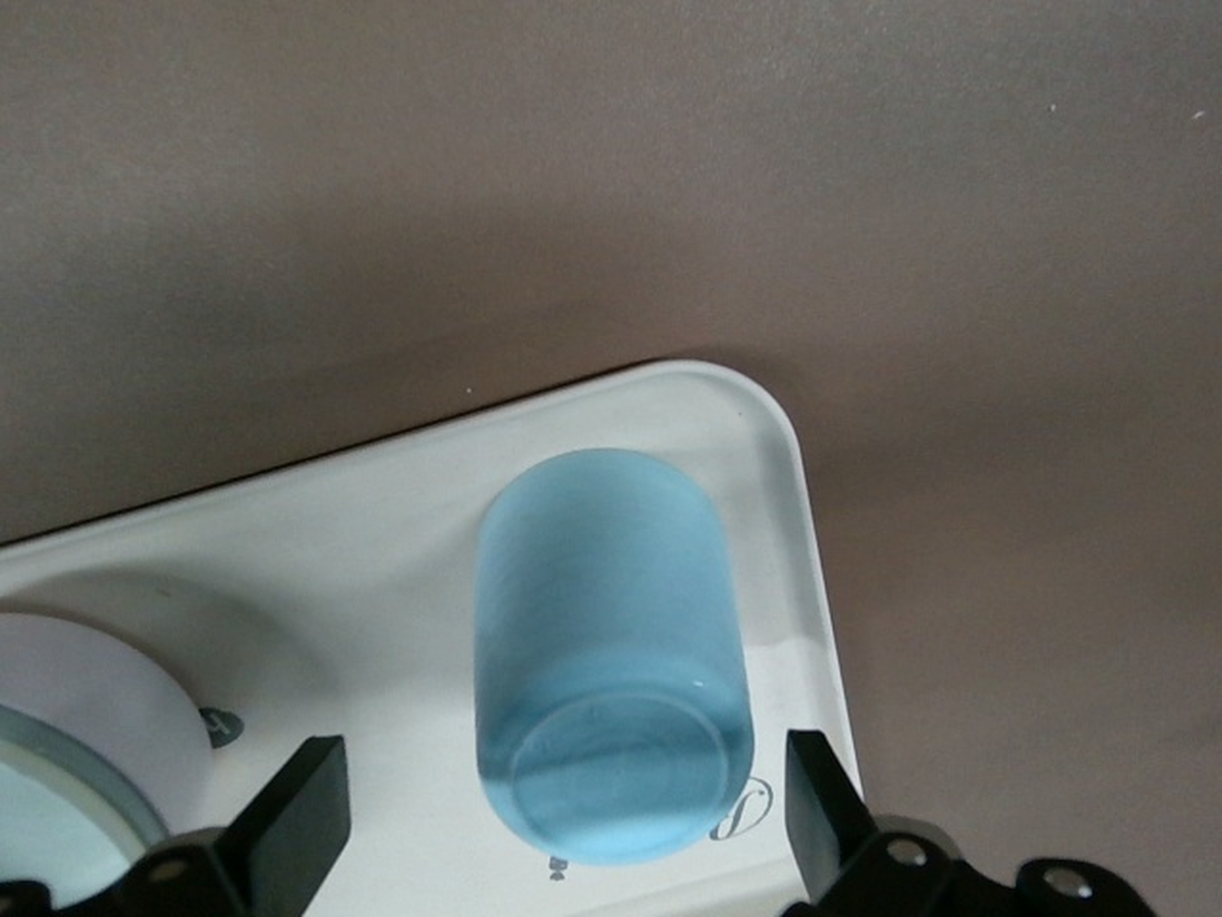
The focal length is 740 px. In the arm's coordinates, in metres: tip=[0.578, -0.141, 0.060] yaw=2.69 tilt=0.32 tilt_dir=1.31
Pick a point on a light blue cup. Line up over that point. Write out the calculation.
Light blue cup: at (613, 711)
Spot straight below the gripper: (570, 746)
Error right in the image ≈ 0.009 m
Error up in the image ≈ 0.025 m
Image right, in the arm's axes = (cos(yaw), sin(yaw)) = (cos(2.69), sin(2.69)) = (-0.900, 0.436)
Image up, in the arm's axes = (-sin(yaw), cos(yaw)) = (-0.436, -0.900)
Move = error right × image right + error up × image up = 0.009 × (-0.900, 0.436) + 0.025 × (-0.436, -0.900) = (-0.019, -0.019) m
New position = tip + move = (0.578, -0.141) + (-0.019, -0.019) = (0.559, -0.160) m
Length of the move = √((-0.019)² + (-0.019)²) = 0.027 m
Lined up already (within 0.02 m)? 0.027 ≥ 0.02, so no
